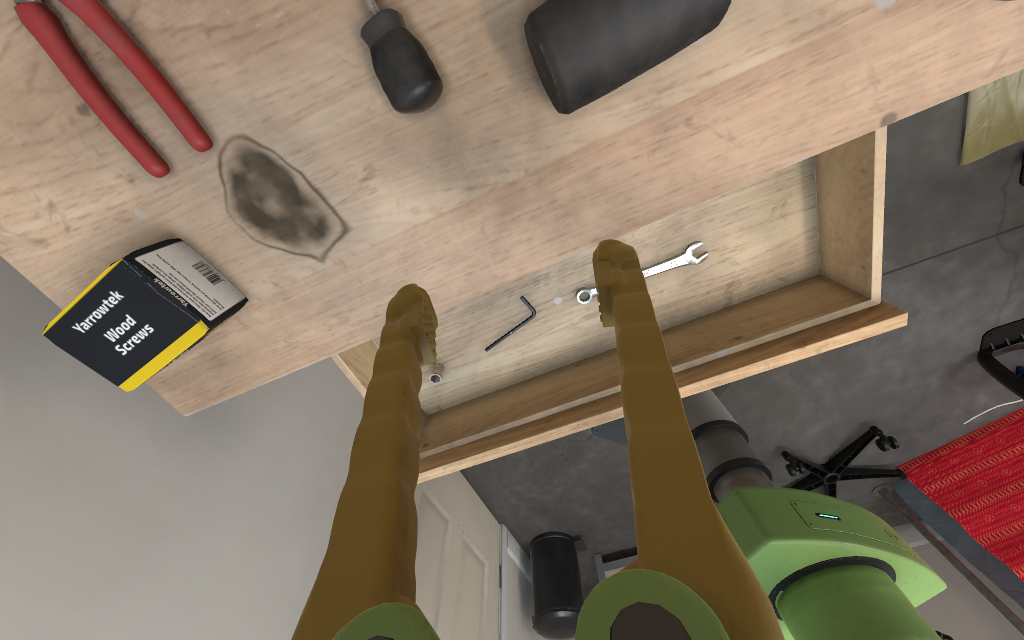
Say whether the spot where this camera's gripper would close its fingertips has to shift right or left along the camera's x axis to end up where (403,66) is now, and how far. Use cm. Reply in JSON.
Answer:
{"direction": "left", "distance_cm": 6.4}

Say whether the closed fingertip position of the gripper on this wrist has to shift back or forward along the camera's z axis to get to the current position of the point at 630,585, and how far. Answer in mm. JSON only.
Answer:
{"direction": "back", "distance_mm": 124}

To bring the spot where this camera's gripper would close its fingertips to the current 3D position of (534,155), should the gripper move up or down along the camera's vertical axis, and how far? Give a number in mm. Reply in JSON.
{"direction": "up", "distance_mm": 105}

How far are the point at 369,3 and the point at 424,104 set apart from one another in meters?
0.060

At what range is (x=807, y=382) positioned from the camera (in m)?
1.483

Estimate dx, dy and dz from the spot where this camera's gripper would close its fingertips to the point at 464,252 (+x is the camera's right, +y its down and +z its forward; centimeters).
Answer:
(-3.9, -4.1, 13.1)

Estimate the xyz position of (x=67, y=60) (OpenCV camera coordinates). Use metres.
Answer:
(-0.276, -0.161, 0.229)

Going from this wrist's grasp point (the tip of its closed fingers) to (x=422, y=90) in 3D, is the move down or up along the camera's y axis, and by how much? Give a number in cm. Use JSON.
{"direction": "up", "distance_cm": 12.3}

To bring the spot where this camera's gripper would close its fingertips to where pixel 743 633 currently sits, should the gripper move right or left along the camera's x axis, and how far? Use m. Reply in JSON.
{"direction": "right", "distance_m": 0.027}

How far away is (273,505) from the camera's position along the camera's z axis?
2.651 ft

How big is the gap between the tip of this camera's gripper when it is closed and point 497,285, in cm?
14.7

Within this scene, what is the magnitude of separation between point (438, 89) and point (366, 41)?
0.048m

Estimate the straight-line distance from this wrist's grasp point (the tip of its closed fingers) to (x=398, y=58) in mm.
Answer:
159

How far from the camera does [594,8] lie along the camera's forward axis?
187 mm

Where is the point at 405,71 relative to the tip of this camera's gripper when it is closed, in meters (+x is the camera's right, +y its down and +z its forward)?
(-0.063, -0.132, 0.045)

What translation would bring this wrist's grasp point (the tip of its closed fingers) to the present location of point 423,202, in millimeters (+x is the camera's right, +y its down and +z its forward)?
(-68, -76, 112)

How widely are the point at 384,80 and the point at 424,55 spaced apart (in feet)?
0.093

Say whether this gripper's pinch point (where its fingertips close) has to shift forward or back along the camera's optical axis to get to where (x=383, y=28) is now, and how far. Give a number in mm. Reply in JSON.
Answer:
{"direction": "forward", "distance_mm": 41}

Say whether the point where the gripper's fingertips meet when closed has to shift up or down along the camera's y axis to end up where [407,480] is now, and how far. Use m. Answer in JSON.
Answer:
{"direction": "down", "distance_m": 0.052}

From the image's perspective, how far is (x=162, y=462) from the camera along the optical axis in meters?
0.649
